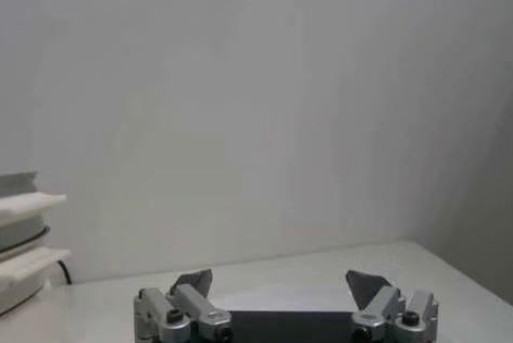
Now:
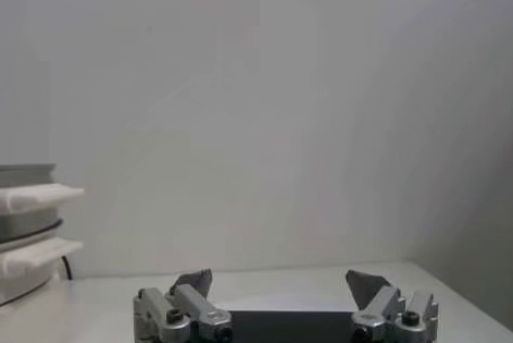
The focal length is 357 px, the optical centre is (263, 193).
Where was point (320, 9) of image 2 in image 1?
out of view
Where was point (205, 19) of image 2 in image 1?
[182, 7]
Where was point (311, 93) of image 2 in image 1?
[297, 76]
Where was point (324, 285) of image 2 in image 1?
[323, 275]
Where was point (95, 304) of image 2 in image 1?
[94, 307]
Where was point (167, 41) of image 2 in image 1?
[145, 34]
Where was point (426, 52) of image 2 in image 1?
[414, 24]
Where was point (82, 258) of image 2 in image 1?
[78, 261]
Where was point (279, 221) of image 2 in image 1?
[275, 210]
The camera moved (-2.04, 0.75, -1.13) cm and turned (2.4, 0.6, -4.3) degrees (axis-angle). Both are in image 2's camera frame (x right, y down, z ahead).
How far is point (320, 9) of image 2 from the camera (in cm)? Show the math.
In image 1: out of view, so can't triangulate
Depth ≈ 65.3 cm
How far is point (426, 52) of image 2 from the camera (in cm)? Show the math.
In image 1: (414, 24)
Lens distortion: small
With the camera's turn undone = (414, 24) rotated by (-2.4, -0.6, 4.3) degrees = (418, 54)
Parallax in x = 418 - 426 = -8 px, too small to triangulate
Depth ≈ 66.8 cm
